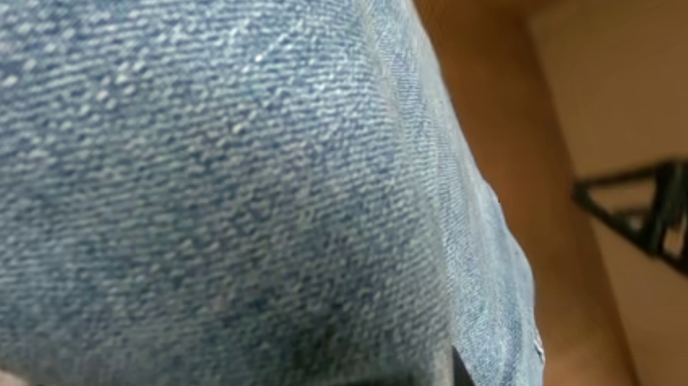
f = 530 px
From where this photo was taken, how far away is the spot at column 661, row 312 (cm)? about 94.5 centimeters
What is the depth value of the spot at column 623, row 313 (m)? about 0.978 meters
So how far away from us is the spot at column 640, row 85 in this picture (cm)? about 92.5 centimeters
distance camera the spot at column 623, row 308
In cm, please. about 97.9 centimeters
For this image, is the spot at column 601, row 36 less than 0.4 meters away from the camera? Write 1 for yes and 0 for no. 0
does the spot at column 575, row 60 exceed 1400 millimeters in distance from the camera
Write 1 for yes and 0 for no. 0
